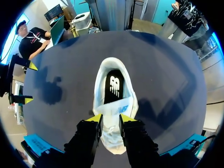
Pixel (137, 124) and the dark insole at (112, 87) are 146 millimeters apart.
From the look of it, pixel (142, 70) is 261 millimeters from the camera.
In terms of distance to the camera, between pixel (113, 128) and the dark insole at (112, 87) the larger belongs to the dark insole at (112, 87).
